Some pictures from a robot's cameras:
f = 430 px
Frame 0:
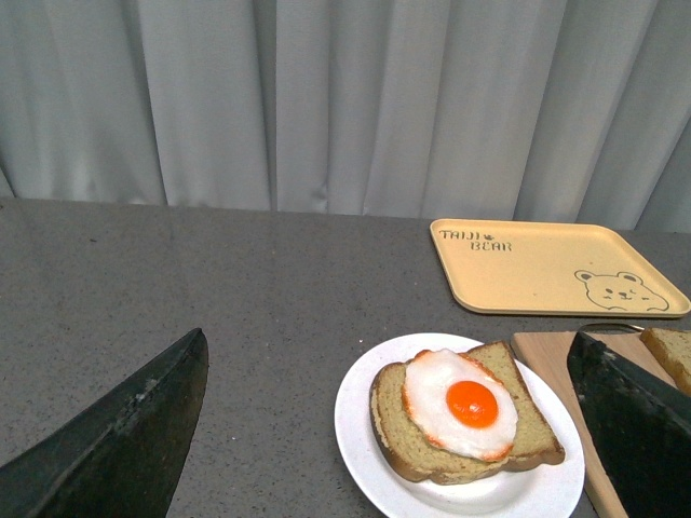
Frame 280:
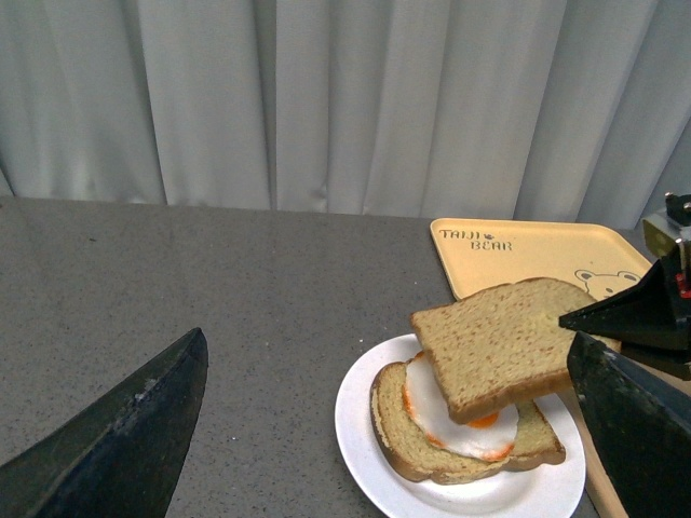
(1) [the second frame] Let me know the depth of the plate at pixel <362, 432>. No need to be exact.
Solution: 14 inches
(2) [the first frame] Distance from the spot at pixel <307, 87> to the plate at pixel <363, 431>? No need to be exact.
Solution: 18 inches
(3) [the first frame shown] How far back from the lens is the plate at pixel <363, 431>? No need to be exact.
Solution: 14 inches
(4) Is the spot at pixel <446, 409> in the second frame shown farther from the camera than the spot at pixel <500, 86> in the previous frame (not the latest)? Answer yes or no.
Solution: no
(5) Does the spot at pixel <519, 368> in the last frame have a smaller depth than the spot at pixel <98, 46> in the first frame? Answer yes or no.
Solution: yes
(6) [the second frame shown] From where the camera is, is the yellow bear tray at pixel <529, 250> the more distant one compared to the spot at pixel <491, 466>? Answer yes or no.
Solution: yes
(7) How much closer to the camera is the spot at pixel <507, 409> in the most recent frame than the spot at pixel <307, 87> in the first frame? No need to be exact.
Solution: 10 inches
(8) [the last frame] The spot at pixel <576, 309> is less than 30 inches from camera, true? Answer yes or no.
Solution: yes
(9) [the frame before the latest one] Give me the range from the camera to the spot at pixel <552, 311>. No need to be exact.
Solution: 21 inches
